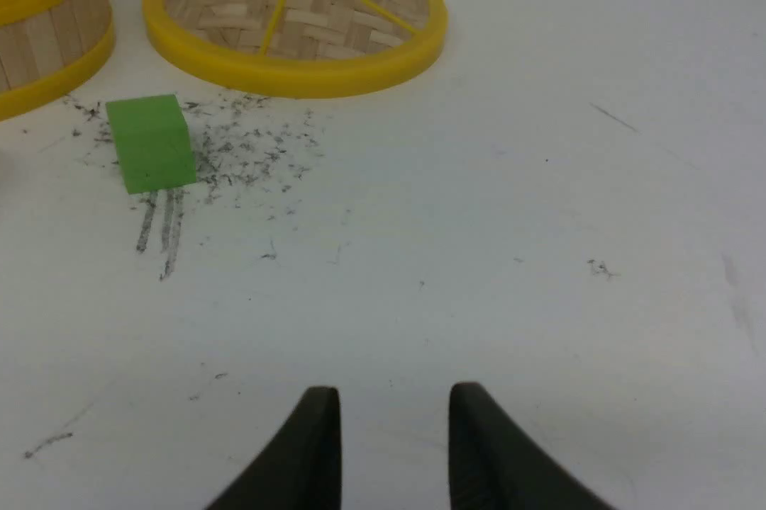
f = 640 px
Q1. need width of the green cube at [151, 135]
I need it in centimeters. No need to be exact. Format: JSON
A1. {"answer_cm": 3}

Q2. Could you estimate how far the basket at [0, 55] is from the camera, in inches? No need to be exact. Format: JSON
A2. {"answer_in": 14}

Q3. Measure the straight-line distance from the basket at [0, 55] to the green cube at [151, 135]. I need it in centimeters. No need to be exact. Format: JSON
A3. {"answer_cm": 11}

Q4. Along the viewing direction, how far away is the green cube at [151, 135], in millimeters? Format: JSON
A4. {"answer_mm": 311}

